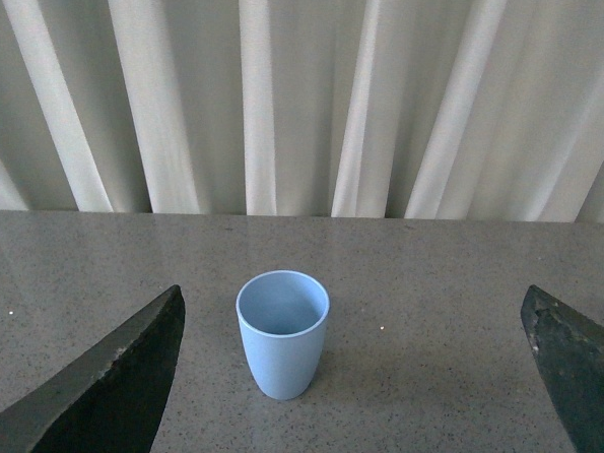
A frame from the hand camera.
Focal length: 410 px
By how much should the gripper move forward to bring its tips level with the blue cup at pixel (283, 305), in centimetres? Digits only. 22.0
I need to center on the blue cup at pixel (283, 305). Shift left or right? left
